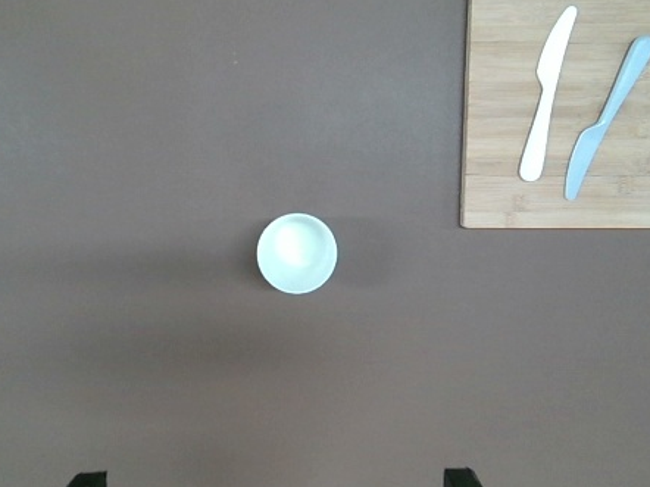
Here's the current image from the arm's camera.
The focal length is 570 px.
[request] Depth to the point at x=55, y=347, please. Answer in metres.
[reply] 0.636 m
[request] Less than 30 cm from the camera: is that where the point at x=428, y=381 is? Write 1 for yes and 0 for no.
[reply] 0
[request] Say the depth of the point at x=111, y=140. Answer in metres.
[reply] 0.608 m
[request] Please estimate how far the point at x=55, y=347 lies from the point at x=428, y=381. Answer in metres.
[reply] 0.427 m
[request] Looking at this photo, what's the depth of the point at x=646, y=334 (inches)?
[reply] 25.0 in
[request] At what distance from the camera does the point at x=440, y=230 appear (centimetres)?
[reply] 62.0 cm
